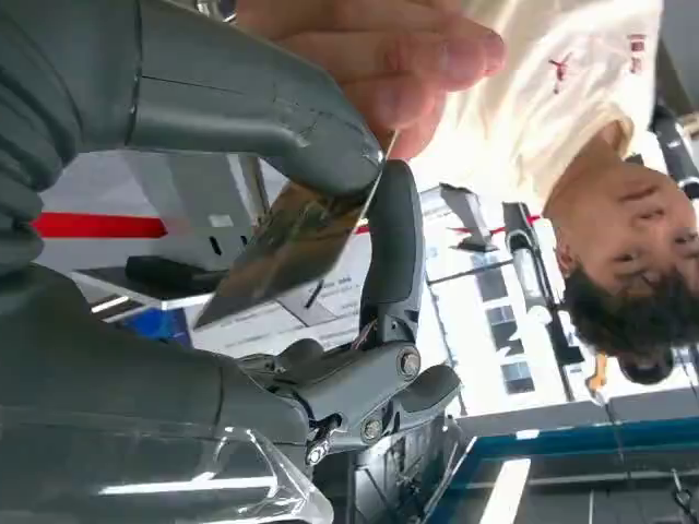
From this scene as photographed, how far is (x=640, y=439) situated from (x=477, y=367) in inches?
82.18

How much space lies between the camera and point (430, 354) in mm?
5540

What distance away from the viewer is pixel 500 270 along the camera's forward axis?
5.214m

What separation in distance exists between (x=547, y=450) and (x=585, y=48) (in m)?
3.593

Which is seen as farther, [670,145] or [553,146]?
[670,145]

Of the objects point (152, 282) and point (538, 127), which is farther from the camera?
point (152, 282)

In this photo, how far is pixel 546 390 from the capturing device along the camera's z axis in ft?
16.468

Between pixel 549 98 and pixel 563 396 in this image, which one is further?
pixel 563 396

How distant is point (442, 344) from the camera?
5497 mm

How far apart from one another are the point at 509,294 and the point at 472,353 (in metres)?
0.793

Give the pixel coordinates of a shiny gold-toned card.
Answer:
(295, 239)

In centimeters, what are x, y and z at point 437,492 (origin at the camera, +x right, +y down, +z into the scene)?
(63.5, 166.8, 336.9)

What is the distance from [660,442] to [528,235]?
256.1 cm

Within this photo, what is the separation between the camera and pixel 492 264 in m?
5.258

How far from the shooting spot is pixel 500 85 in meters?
0.654

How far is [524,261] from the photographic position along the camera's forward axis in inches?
70.20

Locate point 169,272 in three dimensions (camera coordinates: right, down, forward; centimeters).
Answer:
(-38.7, 2.2, 102.8)

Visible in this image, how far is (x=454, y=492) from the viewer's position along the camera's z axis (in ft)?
11.801
